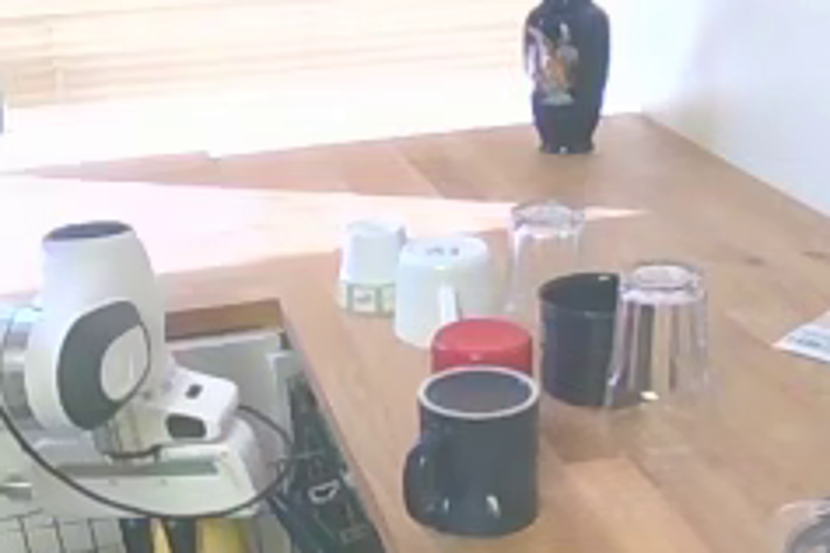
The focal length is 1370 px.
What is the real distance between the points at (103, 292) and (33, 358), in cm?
7.5
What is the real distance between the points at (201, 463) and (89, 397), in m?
0.170
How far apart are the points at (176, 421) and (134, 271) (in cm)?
12.3
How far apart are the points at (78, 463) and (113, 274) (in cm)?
19.6
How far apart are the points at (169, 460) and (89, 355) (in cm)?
18.4
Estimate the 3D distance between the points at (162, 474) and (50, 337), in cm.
20.2
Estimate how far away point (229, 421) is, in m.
1.107
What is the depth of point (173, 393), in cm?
108.6
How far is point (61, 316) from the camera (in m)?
0.966
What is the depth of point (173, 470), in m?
1.114
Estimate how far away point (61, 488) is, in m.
1.147
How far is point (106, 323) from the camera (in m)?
0.969
